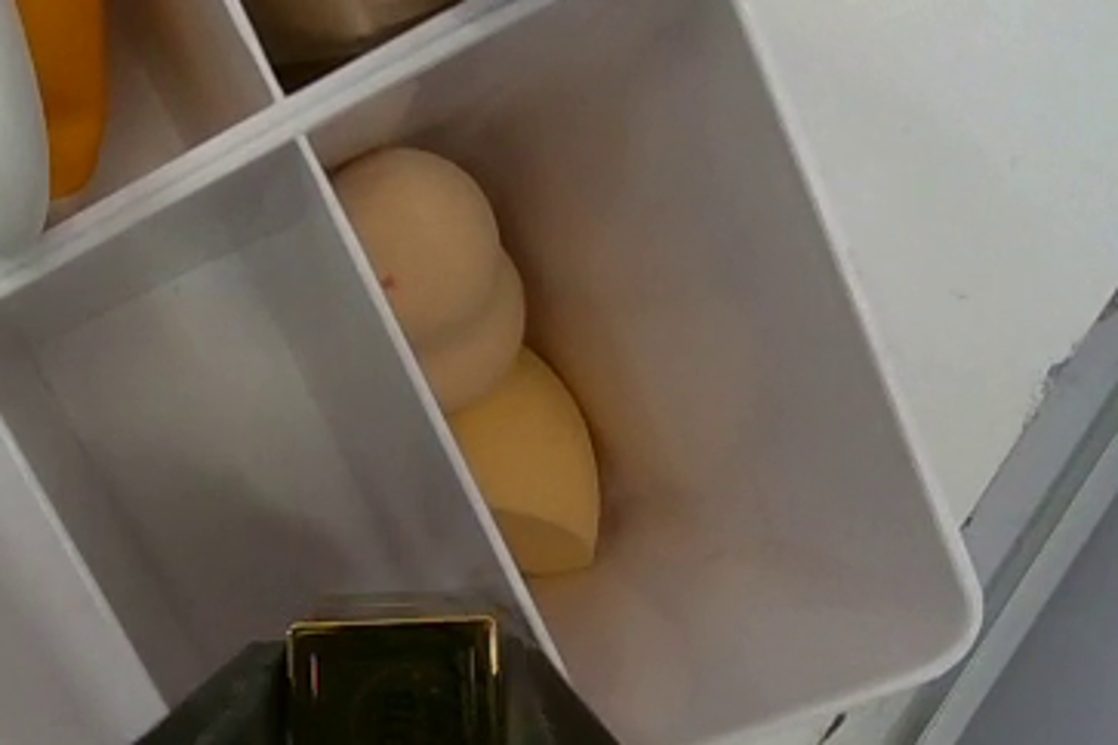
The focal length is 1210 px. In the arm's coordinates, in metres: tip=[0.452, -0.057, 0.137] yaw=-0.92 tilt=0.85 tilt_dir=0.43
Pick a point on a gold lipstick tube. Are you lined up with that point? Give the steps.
Gold lipstick tube: pixel (401, 731)
Going straight down, the gripper lands at: (393, 669)
Error right in the picture ≈ -0.002 m
Error up in the picture ≈ -0.005 m
Picture right, in the arm's axes = (cos(yaw), sin(yaw)) = (cos(-0.92), sin(-0.92)) = (0.606, -0.796)
Picture up, in the arm's axes = (-sin(yaw), cos(yaw)) = (0.796, 0.606)
Move = error right · picture right + error up · picture up = -0.002 · (0.606, -0.796) + (-0.005) · (0.796, 0.606) = (-0.005, -0.001) m
New position = tip + move = (0.452, -0.057) + (-0.005, -0.001) = (0.447, -0.058) m
Distance to move = √((-0.005)² + (-0.001)²) = 0.005 m
Lined up (within 0.02 m)? 0.005 < 0.02, so yes
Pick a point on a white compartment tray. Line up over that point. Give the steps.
White compartment tray: pixel (789, 241)
Going straight down, the gripper lands at: (393, 669)
Error right in the picture ≈ 0.047 m
Error up in the picture ≈ 0.053 m
Picture right, in the arm's axes = (cos(yaw), sin(yaw)) = (cos(-0.92), sin(-0.92)) = (0.606, -0.796)
Picture up, in the arm's axes = (-sin(yaw), cos(yaw)) = (0.796, 0.606)
Move = error right · picture right + error up · picture up = 0.047 · (0.606, -0.796) + 0.053 · (0.796, 0.606) = (0.071, -0.005) m
New position = tip + move = (0.452, -0.057) + (0.071, -0.005) = (0.523, -0.062) m
Distance to move = √(0.071² + (-0.005)²) = 0.071 m
Lined up already (within 0.02 m)? 0.071 ≥ 0.02, so no
